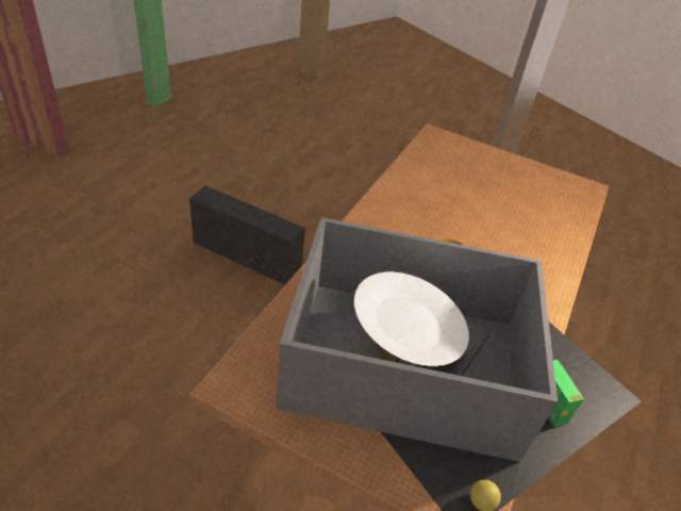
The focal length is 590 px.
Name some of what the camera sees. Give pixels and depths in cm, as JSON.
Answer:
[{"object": "plate", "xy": [411, 318], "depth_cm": 98.7}, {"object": "ball", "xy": [485, 495], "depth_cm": 84.2}]

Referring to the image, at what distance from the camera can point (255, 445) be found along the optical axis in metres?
1.904

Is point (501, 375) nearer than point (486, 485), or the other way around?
point (486, 485)

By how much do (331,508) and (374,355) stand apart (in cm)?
93.5

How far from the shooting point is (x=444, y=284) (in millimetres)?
1107

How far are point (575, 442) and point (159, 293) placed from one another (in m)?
1.777

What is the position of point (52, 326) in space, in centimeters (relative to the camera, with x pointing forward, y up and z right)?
(217.2, -26.2, -106.8)

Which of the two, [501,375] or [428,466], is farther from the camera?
[501,375]

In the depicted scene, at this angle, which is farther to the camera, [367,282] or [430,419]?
[367,282]

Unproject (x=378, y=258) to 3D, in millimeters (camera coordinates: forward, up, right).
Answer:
(1092, -5, 70)

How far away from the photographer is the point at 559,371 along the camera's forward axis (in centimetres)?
98.2

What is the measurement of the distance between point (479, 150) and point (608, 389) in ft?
2.561

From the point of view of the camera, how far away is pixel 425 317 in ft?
3.281

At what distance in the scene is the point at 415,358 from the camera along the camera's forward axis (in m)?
0.905

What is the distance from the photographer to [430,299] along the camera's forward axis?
1029 mm

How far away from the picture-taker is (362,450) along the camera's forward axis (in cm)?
91.9

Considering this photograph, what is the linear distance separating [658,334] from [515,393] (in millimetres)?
1964

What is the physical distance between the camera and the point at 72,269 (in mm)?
2390
